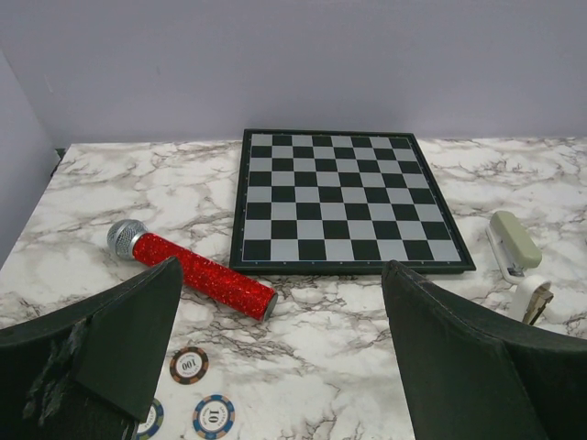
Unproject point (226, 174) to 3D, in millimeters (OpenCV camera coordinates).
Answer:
(-116, -83, 598)

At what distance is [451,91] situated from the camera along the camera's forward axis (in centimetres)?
64.4

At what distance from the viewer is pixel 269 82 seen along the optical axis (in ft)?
1.982

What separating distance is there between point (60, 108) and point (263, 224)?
1.370 ft

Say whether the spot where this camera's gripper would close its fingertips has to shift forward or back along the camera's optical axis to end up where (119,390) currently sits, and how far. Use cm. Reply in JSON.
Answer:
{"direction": "back", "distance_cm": 5.1}

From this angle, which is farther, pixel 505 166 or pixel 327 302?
pixel 505 166

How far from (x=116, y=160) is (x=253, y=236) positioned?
307mm

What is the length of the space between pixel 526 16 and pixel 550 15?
0.133 feet

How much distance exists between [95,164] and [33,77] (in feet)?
0.518

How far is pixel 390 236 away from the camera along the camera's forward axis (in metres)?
0.493

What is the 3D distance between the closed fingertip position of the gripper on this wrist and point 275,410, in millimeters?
262

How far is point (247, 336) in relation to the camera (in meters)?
0.404

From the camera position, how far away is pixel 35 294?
0.427 m

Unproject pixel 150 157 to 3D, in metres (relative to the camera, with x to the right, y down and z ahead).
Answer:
(-0.252, -0.117, 0.622)

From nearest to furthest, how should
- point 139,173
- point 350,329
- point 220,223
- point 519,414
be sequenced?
point 519,414, point 350,329, point 220,223, point 139,173

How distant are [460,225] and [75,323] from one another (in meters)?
0.550

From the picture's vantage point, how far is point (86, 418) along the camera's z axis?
0.271 ft

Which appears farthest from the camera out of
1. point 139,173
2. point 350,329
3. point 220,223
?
point 139,173

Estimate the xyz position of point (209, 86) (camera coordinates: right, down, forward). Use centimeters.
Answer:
(-14.5, -23.1, 60.0)

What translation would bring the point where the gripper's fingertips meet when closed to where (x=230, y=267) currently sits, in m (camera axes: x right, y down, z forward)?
(-0.074, 0.034, 0.295)

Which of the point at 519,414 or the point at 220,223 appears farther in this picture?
the point at 220,223

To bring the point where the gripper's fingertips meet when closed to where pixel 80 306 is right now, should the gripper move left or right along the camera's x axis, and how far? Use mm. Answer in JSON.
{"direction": "left", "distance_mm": 51}

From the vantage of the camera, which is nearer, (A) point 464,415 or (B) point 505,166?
(A) point 464,415

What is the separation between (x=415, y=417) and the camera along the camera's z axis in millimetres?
110

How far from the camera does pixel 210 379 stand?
370mm

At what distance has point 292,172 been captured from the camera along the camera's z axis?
0.577 meters

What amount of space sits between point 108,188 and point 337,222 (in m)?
0.360
